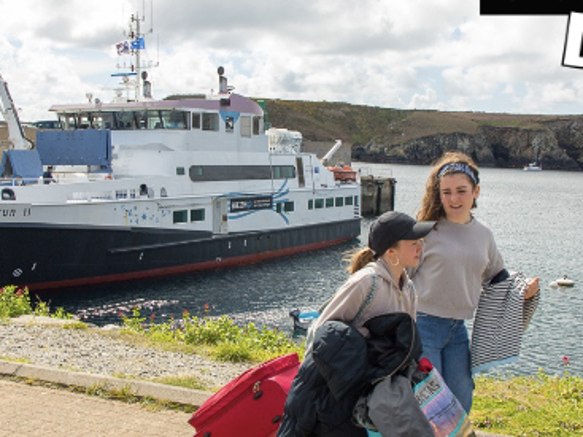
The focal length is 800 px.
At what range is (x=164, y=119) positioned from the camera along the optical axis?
2657 centimetres

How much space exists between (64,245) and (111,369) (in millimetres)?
15136

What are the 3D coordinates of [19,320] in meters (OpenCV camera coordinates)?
(-3.75, 1.40, 11.01)

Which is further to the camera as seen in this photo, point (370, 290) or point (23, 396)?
point (23, 396)

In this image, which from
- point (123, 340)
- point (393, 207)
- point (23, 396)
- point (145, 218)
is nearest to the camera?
point (23, 396)

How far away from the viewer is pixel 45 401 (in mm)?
6055

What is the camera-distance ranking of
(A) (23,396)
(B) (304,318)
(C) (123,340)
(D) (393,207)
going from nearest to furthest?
(A) (23,396) → (C) (123,340) → (B) (304,318) → (D) (393,207)

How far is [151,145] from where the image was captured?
26542 mm

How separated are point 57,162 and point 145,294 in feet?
17.4

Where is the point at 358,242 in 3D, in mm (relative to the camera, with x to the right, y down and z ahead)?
(3422, 1227, 41673)

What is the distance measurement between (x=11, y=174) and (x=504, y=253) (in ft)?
74.7

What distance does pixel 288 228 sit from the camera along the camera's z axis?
32.3m

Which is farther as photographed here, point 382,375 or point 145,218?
point 145,218

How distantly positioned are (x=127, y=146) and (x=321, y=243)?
11.8 m

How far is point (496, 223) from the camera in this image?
51.7 m

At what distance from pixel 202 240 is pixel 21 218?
7049 millimetres

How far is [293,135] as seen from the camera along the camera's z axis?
38089 millimetres

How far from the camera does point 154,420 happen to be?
5.67 metres

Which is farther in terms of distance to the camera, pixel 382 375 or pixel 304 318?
pixel 304 318

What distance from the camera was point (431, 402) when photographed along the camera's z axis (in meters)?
3.62

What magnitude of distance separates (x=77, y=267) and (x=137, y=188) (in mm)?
3129

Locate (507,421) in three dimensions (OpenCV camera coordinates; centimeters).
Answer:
(152, 143, 573)

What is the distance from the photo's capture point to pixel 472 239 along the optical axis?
14.6 feet
